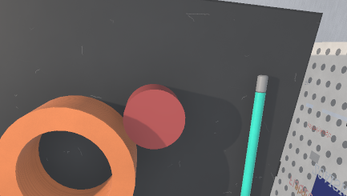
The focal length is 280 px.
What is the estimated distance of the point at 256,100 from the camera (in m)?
0.246

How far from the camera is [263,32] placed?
243mm

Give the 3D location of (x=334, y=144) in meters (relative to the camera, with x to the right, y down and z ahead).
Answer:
(0.306, 0.093, 0.581)

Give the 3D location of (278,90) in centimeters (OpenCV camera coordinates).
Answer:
(8.8, -0.5, 25.3)

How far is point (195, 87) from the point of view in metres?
0.245

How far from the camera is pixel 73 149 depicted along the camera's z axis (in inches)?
9.64

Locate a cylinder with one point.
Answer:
(154, 117)

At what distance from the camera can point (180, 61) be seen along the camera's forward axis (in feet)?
0.787

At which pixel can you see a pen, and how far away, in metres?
(252, 144), 0.252 metres

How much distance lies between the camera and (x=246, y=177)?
0.848 ft

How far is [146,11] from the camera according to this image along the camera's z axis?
9.04 inches

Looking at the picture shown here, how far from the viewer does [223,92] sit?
249mm
